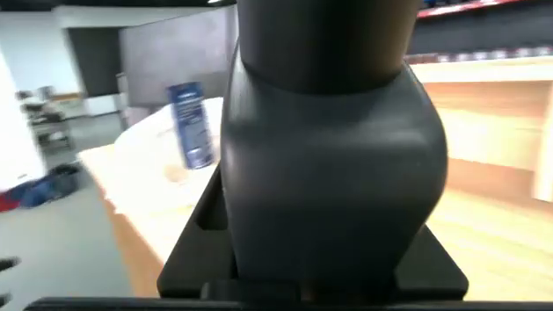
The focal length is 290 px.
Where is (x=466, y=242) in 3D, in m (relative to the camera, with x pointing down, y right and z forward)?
(0.095, 0.209, 0.316)

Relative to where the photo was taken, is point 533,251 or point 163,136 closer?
point 533,251

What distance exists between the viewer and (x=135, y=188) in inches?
20.27

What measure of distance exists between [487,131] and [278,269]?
0.536 meters

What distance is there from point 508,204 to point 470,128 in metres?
0.164

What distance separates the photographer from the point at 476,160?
0.495 m

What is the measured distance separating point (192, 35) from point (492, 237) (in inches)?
34.37

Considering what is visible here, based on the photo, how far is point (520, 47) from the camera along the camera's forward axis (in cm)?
136.6

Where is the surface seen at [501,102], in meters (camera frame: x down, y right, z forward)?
(-0.082, 0.347, 0.442)

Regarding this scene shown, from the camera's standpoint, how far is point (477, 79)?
0.384 meters

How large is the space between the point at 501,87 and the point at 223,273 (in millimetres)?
525

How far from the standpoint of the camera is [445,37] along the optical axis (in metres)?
1.570

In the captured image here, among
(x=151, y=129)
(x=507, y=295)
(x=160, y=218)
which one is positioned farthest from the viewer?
(x=151, y=129)

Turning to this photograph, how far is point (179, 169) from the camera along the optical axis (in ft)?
2.059

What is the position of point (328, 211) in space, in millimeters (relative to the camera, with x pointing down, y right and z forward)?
(10, 9, 50)

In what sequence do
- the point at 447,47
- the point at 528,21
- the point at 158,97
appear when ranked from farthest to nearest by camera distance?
1. the point at 447,47
2. the point at 528,21
3. the point at 158,97

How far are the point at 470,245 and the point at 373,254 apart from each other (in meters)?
0.322

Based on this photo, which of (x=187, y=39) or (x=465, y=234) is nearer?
(x=465, y=234)

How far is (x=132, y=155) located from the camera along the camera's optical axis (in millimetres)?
563

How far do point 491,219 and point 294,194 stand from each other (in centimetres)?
39.8

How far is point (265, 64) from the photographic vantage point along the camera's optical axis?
0.050 m

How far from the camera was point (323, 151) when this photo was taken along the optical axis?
4.7 centimetres

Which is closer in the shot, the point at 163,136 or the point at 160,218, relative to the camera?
the point at 160,218
